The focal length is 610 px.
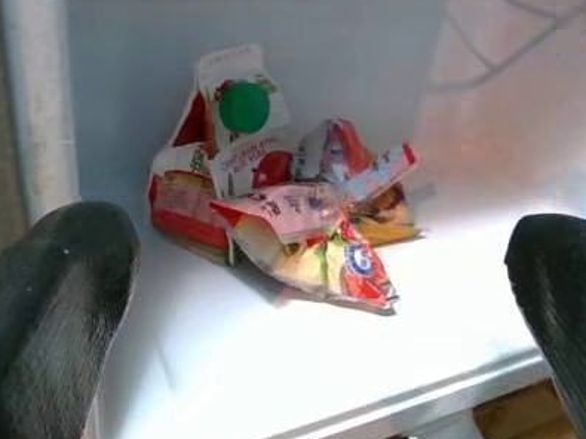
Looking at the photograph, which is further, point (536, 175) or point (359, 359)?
point (536, 175)

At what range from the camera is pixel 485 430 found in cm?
34.8

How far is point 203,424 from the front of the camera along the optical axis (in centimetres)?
27.3

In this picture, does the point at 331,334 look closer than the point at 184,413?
No

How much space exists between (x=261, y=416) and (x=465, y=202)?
24.8 cm

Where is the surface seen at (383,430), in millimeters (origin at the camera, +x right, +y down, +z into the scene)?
(44, 104, 306)

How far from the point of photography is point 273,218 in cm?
29.4

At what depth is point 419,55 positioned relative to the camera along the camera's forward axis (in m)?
0.448

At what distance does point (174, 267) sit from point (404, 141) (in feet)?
0.767

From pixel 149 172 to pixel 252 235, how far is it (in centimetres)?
10.1

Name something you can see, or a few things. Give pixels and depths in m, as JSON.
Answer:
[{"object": "packets", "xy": [316, 232], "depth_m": 0.325}]

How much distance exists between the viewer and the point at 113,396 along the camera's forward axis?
10.87 inches

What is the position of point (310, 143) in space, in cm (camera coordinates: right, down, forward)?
(1.0, -4.6, 36.1)

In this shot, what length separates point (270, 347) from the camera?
1.027 feet

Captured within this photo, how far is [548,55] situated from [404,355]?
9.82 inches

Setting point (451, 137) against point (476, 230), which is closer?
point (476, 230)

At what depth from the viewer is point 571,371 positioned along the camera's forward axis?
3.43 inches

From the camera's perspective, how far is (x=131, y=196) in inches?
14.78
